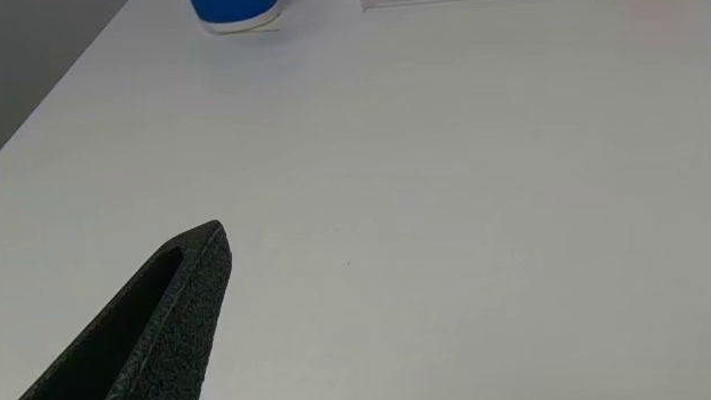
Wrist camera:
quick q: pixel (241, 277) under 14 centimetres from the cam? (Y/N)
N
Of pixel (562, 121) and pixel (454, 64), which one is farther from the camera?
pixel (454, 64)
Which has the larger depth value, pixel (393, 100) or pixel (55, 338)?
pixel (393, 100)
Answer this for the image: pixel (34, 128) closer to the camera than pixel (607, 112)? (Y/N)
N
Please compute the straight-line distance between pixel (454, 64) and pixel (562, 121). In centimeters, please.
9.6
